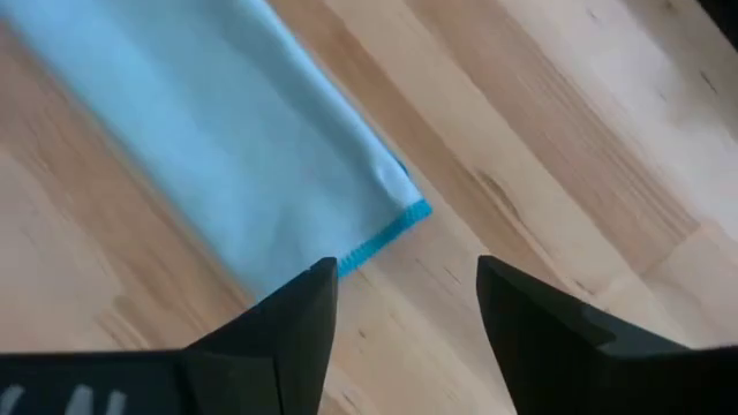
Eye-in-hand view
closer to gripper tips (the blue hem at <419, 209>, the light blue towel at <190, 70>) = the blue hem
